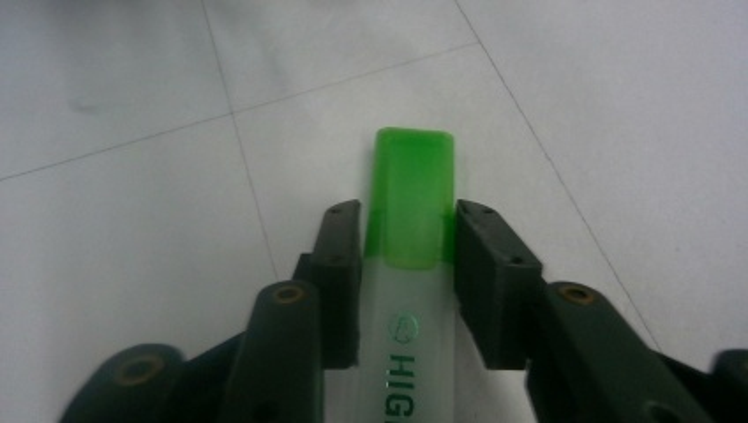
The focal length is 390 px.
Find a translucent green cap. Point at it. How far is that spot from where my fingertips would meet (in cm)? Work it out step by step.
Where the fingertips would meet: pixel (403, 233), depth ≈ 11.2 cm
Translucent green cap: pixel (411, 214), depth ≈ 8.7 cm
Ahead = object depth − fingertip depth = 8.7 − 11.2 = -2.5 cm
Right of the fingertips ≈ 0.0 cm
Down from the fingertips ≈ -0.6 cm
Distance = √(ahead² + right² + down²) = √((-2.5)² + 0.0² + (-0.6)²) = 2.6 cm
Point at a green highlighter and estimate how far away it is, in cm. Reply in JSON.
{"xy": [406, 358], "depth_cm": 8.6}
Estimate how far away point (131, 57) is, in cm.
13.6
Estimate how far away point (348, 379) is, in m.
0.093
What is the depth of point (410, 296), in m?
0.082
